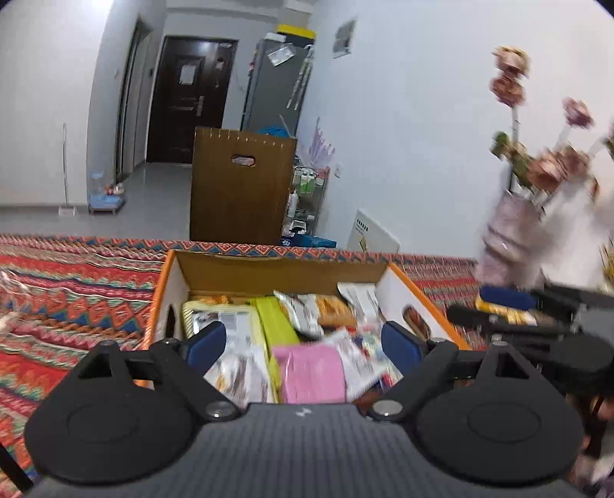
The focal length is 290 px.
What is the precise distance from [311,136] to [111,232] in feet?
6.062

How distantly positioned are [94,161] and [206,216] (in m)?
2.055

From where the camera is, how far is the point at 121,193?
2357 millimetres

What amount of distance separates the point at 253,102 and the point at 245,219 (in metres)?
1.988

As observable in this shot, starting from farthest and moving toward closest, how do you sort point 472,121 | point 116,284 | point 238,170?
point 238,170, point 472,121, point 116,284

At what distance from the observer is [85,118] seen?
1689 millimetres

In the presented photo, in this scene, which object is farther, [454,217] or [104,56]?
[104,56]

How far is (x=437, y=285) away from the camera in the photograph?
55.8 cm

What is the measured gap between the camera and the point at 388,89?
1.266 metres

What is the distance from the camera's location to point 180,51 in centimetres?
322.4

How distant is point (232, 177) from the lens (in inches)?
40.26

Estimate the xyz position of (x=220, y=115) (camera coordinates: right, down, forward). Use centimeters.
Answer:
(-131.5, -218.6, 396.8)

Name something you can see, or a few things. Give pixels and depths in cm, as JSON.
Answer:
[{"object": "yellow-green carton", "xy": [276, 326], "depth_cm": 33.0}, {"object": "orange-edged cardboard box", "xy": [172, 290], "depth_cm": 30.2}, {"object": "tall brown carton", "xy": [241, 191], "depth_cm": 104.9}, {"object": "patterned tablecloth", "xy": [77, 306], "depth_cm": 28.9}, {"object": "pink packet", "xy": [311, 371], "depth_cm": 26.1}]

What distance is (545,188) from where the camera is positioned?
1.246 ft

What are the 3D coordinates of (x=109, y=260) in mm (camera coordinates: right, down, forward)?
(-324, 8, 398)

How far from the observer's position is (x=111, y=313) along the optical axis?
0.301m

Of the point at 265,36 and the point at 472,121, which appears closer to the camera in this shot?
the point at 472,121

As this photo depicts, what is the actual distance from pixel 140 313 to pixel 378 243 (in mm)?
1167
